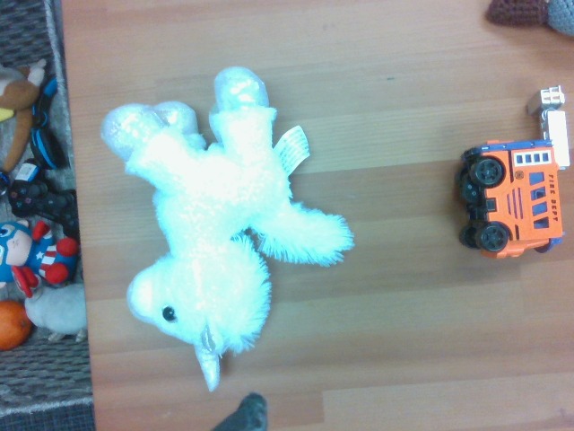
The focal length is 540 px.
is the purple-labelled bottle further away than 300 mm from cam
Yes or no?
The camera can't see the purple-labelled bottle from here.
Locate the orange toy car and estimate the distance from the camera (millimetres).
(516,199), 380 mm
